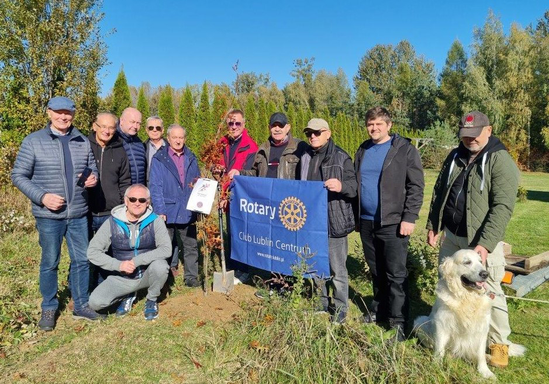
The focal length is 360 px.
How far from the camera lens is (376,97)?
165ft

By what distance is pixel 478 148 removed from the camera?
130 inches

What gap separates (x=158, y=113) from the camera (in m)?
23.4

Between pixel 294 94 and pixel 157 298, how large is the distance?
48285 mm

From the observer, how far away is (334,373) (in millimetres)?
2818

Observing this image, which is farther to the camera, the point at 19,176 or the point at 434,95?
the point at 434,95

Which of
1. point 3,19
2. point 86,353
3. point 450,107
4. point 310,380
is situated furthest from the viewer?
point 450,107

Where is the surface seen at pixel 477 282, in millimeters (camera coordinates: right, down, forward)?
(1684, 747, 2992)

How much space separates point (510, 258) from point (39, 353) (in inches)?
261

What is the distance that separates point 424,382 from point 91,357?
10.1 ft

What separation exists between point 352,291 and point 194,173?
9.41 feet

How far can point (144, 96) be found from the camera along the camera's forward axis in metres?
20.5

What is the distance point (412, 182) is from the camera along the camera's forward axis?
3.72m

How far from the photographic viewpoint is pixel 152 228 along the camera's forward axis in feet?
14.8

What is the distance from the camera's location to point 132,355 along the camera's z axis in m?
3.62

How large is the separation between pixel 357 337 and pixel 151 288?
8.58 feet

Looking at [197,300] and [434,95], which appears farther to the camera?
[434,95]

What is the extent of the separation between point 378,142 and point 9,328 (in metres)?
4.43

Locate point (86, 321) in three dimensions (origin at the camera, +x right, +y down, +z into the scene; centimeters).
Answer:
(-223, 154, 427)

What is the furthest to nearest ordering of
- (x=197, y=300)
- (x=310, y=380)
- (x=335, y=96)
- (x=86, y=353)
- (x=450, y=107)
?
(x=335, y=96), (x=450, y=107), (x=197, y=300), (x=86, y=353), (x=310, y=380)

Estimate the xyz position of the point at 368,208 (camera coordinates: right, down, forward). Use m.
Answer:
(1.02, 0.18, 3.91)

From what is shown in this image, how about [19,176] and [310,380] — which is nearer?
[310,380]

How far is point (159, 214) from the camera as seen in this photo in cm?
496
